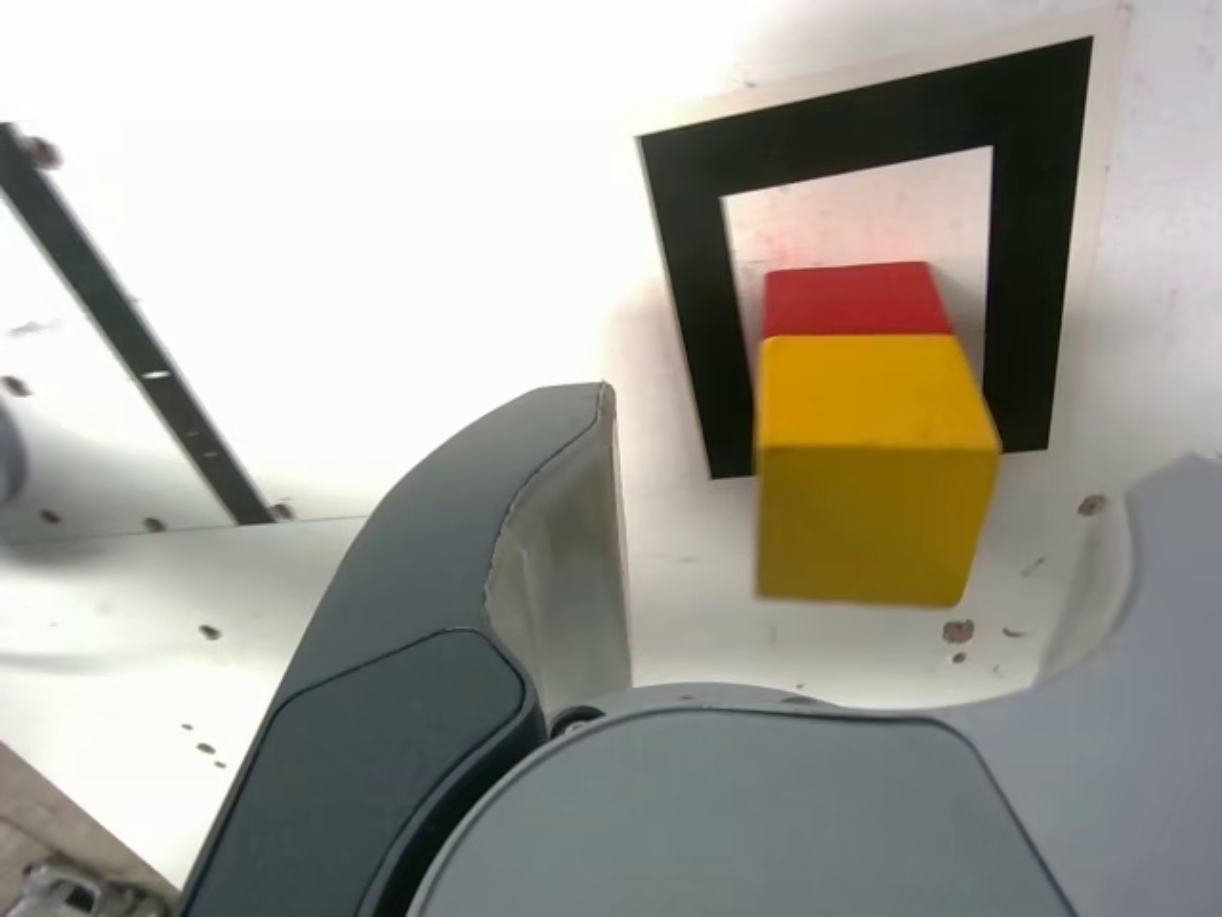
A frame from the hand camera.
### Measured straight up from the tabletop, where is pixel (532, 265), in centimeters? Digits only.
0.0

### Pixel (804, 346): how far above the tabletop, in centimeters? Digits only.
4.6

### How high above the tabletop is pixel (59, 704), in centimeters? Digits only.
0.0

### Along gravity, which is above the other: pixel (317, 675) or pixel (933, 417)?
pixel (317, 675)

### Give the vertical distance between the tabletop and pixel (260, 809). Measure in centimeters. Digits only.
16.3

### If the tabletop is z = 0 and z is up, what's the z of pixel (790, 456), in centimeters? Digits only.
8.1

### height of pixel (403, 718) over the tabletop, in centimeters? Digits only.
15.4

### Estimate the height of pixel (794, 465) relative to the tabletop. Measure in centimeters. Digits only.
8.1

